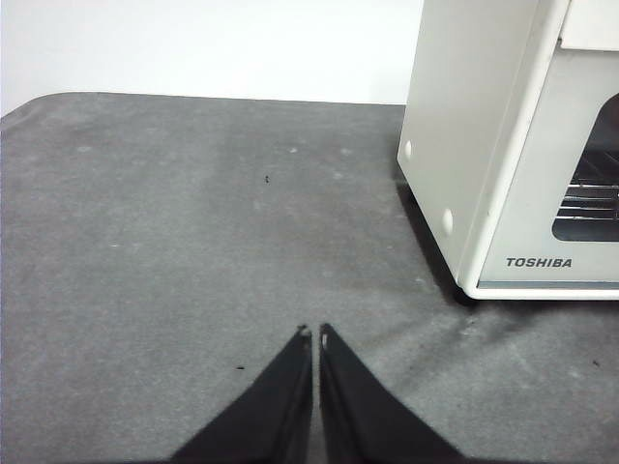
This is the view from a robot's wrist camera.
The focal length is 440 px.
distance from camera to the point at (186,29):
633 mm
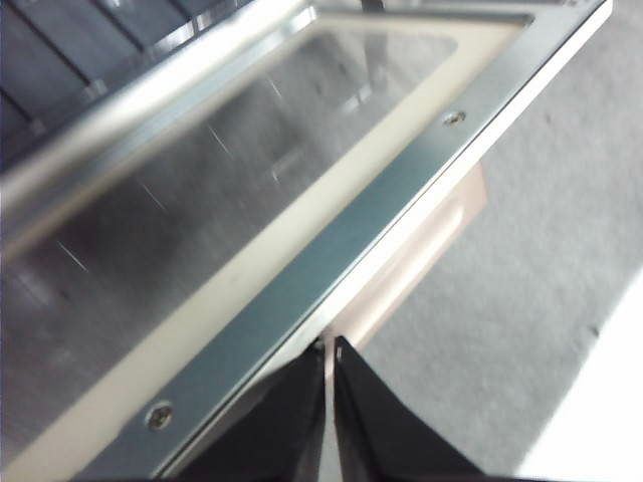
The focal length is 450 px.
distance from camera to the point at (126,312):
244 mm
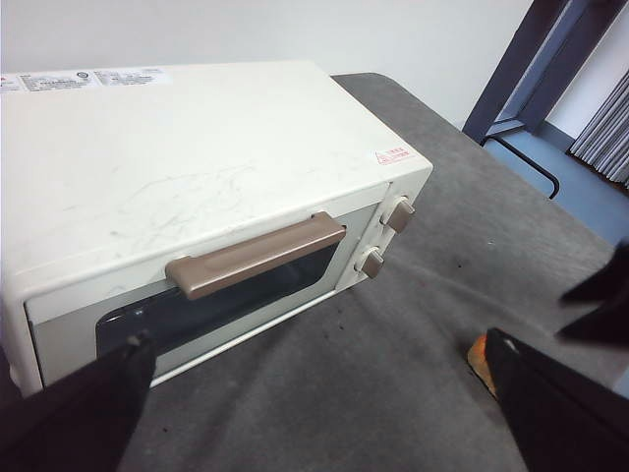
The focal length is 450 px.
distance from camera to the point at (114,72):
380 mm
